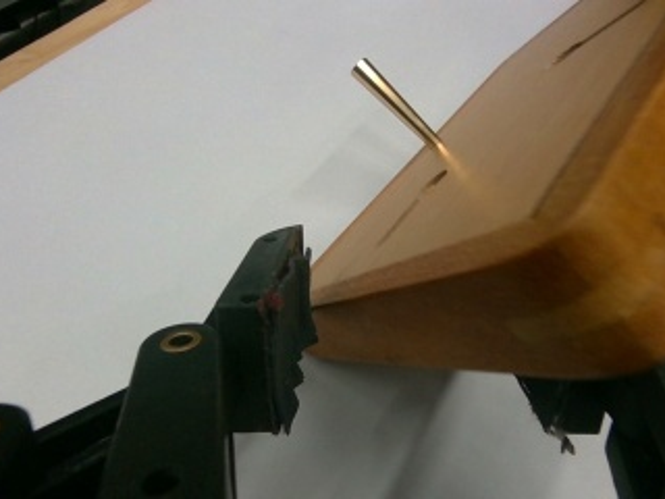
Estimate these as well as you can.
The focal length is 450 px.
Check whether the distance from the camera to pixel x=472, y=30 exceeds 13 cm.
Answer: Yes
how far away is pixel x=275, y=148 from the camera in this shot
Give it in cm. Number only.
Answer: 21.3
Say the depth of pixel x=339, y=238. Give it in cm. Number only.
Answer: 17.2
How far back from the lens is pixel x=302, y=107? Give it in cm. Number only.
Answer: 23.1
